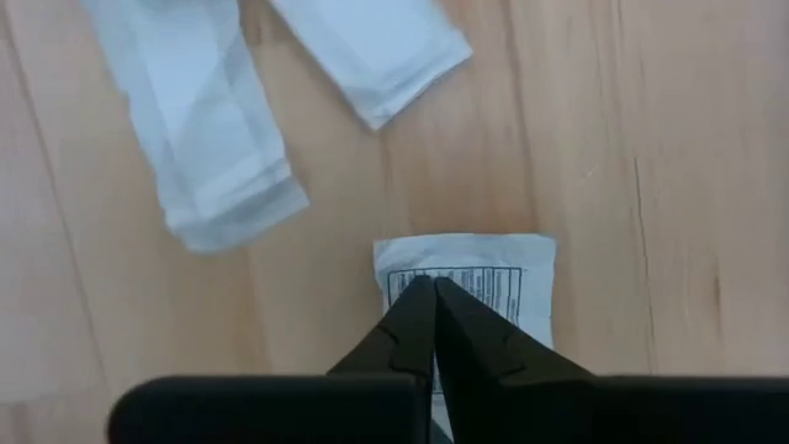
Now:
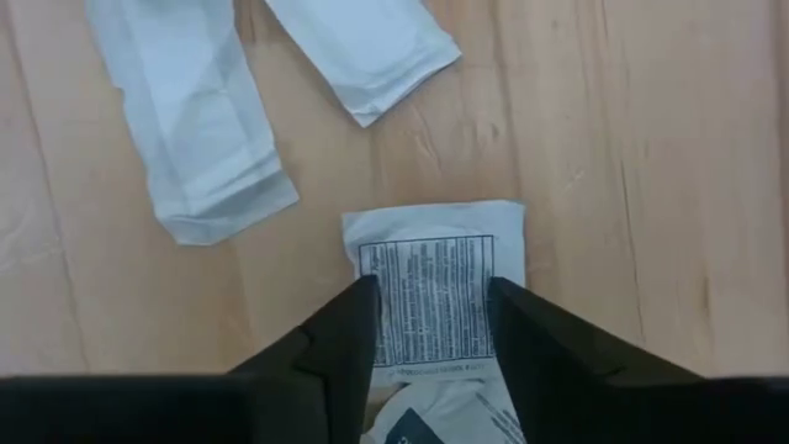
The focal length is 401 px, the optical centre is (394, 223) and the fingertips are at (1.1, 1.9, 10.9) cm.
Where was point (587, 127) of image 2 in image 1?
[597, 127]
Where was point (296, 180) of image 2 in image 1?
[307, 186]
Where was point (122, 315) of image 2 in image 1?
[139, 317]
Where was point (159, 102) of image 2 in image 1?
[165, 109]
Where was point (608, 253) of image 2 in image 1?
[618, 249]
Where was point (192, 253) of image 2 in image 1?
[204, 258]
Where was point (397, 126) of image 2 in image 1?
[409, 128]
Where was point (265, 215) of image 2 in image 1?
[276, 220]
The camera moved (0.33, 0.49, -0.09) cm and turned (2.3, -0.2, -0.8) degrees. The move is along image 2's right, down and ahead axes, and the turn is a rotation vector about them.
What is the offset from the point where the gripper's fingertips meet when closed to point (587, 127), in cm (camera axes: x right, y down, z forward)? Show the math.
Match in image 1: (597, 127)
Lens distortion: small
Without the rotation = (597, 127) rotated by (-2.3, 0.2, 0.8) degrees = (598, 147)
Disparity in y = 147 - 127 = 20 px
Pixels from centre = 147 - 223 = -76 px
Depth = (focal length · move down - pixels from centre · move ahead) / disparity = (401 · 0.49 - (-76) · (-0.09)) / 20 = (196.49 - 6.84) / 20 = 189.65 / 20 = 9.5 cm
Right of the camera = (x - centre x) · depth / focal length = (587 - 394) · 9.5 / 401 = 4.6 cm
Down from the camera = (y - centre y) · depth / focal length = (127 - 223) · 9.5 / 401 = -2.3 cm
Offset = (right, down, depth) - fingertips = (4.6, -2.3, 9.5) - (1.1, 1.9, 10.9) = (3.5, -4.2, -1.4) cm
Is that point where the fingertips would close? no
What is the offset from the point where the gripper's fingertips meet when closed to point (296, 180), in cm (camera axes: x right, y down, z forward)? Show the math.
Match in image 1: (307, 186)
Lens distortion: small
Without the rotation = (307, 186) rotated by (-2.3, 0.2, 0.8) degrees = (309, 201)
Disparity in y = 201 - 180 = 21 px
Pixels from centre = 201 - 223 = -22 px
Depth = (focal length · move down - pixels from centre · move ahead) / disparity = (401 · 0.49 - (-22) · (-0.09)) / 21 = (196.49 - 1.98) / 21 = 194.51 / 21 = 9.3 cm
Right of the camera = (x - centre x) · depth / focal length = (296 - 394) · 9.3 / 401 = -2.3 cm
Down from the camera = (y - centre y) · depth / focal length = (180 - 223) · 9.3 / 401 = -1.0 cm
Offset = (right, down, depth) - fingertips = (-2.3, -1.0, 9.3) - (1.1, 1.9, 10.9) = (-3.4, -2.9, -1.6) cm
Is that point where the fingertips would close? no
